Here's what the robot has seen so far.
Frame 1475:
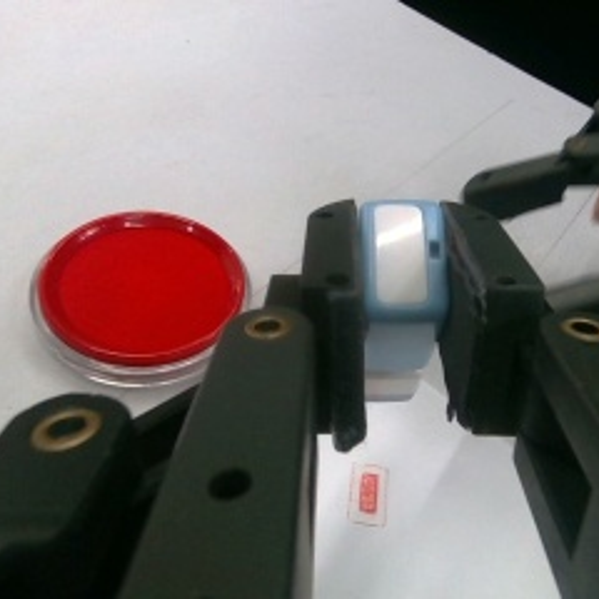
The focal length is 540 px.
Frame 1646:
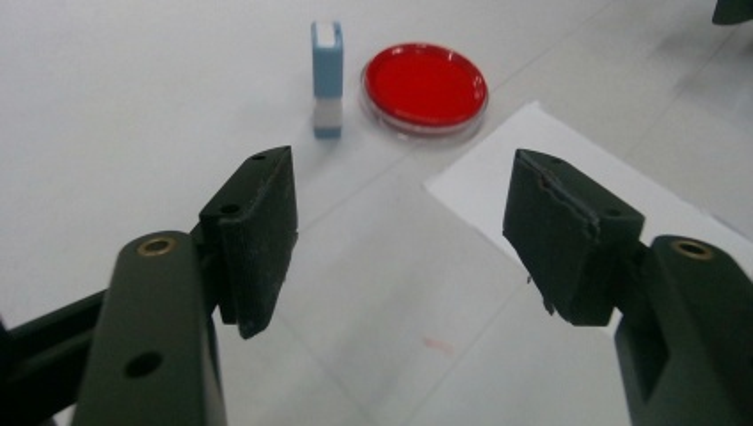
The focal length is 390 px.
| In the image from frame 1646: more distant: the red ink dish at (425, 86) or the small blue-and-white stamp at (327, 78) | the red ink dish |
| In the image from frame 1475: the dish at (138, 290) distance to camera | 20.8 cm |
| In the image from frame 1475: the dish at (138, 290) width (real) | 7.4 cm |
